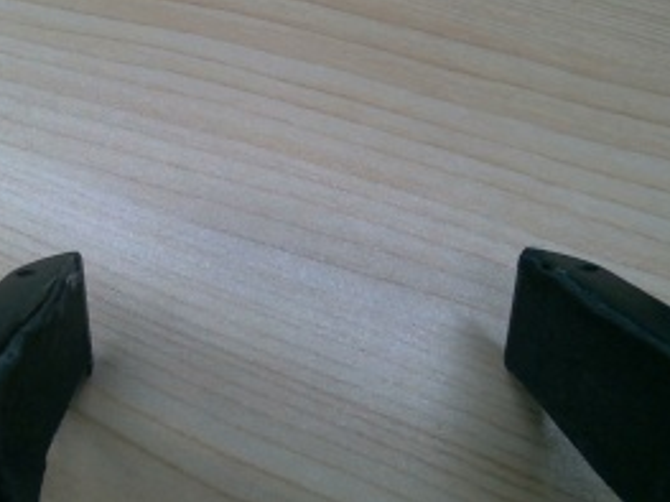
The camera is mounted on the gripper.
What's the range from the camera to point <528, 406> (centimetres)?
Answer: 10.6 cm.
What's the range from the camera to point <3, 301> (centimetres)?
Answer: 6.7 cm.
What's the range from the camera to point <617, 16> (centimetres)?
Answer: 16.3 cm.
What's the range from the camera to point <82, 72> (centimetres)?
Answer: 13.0 cm.
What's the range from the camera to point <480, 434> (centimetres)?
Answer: 10.2 cm.
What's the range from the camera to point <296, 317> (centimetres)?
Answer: 10.8 cm.
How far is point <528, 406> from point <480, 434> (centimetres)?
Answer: 1.1 cm.
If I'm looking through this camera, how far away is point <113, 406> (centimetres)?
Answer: 9.4 cm.
